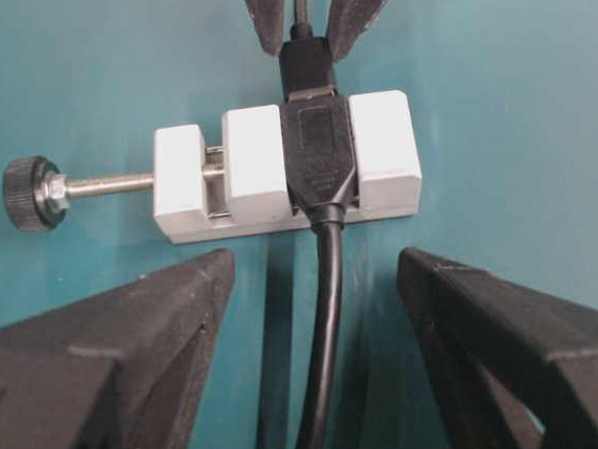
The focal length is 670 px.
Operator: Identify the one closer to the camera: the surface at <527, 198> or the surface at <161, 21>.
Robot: surface at <527, 198>
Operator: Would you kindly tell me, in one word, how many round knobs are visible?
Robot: One
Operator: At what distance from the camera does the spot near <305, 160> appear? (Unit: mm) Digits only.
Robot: 149
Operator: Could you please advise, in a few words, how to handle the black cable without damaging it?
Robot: Grip gently; avoid sharp bends.
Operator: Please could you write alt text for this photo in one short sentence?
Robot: A black cable connector sits in a white clamp on a teal surface.
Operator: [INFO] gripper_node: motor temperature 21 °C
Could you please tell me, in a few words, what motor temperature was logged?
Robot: 21 °C
